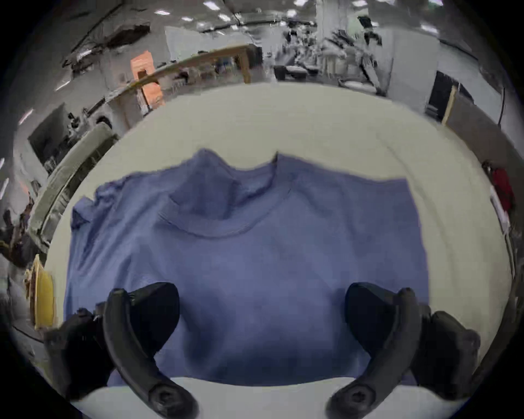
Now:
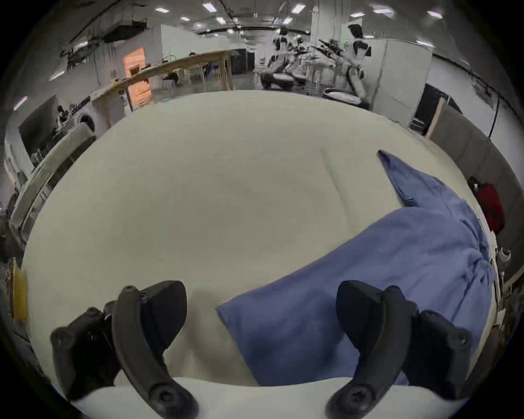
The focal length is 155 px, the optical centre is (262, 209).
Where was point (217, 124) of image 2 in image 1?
[288, 108]
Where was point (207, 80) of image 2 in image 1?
[218, 76]
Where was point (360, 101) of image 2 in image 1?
[376, 90]
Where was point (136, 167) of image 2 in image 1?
[226, 138]
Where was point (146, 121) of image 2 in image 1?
[195, 107]
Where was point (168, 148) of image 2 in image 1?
[255, 123]
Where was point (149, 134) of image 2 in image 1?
[213, 114]
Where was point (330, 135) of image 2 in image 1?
[381, 122]
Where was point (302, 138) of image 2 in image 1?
[365, 123]
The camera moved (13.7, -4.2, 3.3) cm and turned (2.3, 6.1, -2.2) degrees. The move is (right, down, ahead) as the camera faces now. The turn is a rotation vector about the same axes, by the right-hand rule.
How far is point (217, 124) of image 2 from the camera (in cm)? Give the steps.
Same point in image 1: (288, 108)
Lens distortion: too large to triangulate
Depth by eye ≈ 29.9 cm
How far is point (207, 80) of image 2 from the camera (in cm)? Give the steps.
Same point in image 1: (218, 76)
Lens distortion: too large to triangulate
Depth by eye ≈ 421.1 cm
